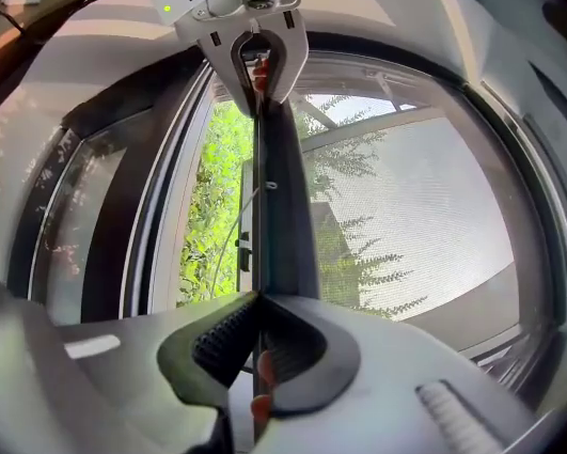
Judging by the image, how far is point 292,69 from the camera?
4.46 inches

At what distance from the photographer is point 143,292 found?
11.1 centimetres

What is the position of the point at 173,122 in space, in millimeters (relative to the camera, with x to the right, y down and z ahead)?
(-137, -133, 152)

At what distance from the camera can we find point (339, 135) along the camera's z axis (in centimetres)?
46.6

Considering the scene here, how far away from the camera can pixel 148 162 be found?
0.13 metres

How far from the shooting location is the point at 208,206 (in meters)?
0.58

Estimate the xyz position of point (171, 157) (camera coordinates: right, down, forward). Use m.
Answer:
(-0.132, -0.082, 0.154)

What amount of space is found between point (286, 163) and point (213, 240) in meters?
0.51

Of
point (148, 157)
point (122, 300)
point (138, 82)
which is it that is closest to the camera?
point (122, 300)

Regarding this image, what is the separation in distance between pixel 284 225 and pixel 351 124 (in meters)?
0.50

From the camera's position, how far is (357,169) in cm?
44.3

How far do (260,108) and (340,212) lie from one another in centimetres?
34.8

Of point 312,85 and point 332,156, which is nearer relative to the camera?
point 312,85

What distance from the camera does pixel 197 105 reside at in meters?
0.19

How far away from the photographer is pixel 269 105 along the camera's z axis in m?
0.14

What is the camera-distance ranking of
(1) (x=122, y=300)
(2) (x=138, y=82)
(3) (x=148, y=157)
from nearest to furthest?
1. (1) (x=122, y=300)
2. (3) (x=148, y=157)
3. (2) (x=138, y=82)

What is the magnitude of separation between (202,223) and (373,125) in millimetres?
655

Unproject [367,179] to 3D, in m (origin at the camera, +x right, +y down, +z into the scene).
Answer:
(0.239, -0.127, 0.425)

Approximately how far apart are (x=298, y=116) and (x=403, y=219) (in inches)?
15.98

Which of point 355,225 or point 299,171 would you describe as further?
point 355,225

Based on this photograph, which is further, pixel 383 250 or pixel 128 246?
pixel 383 250

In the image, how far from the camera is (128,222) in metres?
0.11

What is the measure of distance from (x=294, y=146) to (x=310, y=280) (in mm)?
114
